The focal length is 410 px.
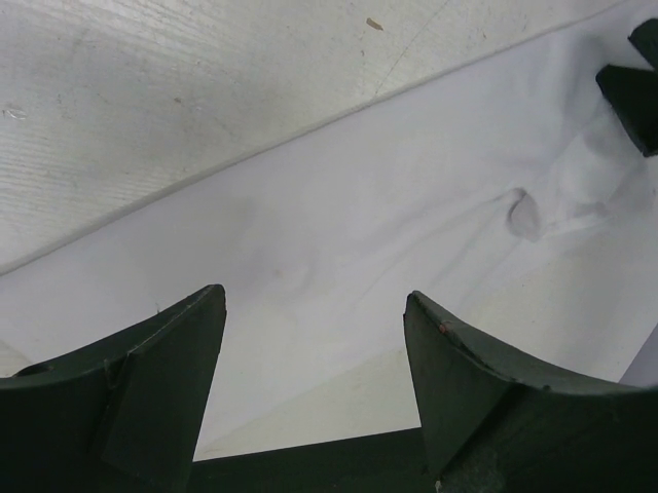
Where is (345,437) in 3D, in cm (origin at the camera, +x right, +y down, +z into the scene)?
(1.9, 18.7, 40.5)

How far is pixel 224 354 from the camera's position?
293 mm

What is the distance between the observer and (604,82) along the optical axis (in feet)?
1.13

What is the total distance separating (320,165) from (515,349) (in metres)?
0.20

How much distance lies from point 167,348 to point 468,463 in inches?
2.81

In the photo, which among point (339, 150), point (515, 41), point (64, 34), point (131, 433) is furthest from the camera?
point (515, 41)

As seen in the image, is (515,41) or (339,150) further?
(515,41)

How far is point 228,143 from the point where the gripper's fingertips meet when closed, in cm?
12.4

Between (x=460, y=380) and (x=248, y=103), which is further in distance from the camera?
(x=248, y=103)

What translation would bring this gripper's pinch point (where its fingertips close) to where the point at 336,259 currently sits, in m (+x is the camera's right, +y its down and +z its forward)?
(0.012, -0.011, 0.153)

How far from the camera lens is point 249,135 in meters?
0.23

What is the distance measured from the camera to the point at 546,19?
0.30m

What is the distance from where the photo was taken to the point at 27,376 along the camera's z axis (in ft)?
0.22

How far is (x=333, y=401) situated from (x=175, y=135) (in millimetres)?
268

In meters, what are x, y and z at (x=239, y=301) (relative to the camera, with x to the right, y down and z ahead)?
(-0.061, 0.035, 0.279)

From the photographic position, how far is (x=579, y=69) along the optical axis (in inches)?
13.07

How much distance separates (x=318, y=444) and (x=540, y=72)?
379mm

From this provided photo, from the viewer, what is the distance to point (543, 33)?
301mm

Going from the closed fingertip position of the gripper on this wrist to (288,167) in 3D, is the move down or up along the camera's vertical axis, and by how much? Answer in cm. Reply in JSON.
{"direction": "up", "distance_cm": 6.9}

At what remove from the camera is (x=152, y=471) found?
9.0 cm

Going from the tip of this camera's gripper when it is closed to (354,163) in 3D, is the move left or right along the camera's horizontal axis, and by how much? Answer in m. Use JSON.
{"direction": "right", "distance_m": 0.023}

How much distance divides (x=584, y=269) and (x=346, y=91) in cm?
39.3

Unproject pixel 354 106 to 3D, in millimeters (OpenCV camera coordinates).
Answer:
(17, -92, 256)

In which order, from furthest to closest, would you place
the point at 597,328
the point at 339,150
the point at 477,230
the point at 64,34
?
1. the point at 597,328
2. the point at 477,230
3. the point at 339,150
4. the point at 64,34

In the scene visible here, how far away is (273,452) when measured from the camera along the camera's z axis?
1.191 ft

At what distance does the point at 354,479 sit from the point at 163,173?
389 mm

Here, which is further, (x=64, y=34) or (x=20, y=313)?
(x=20, y=313)
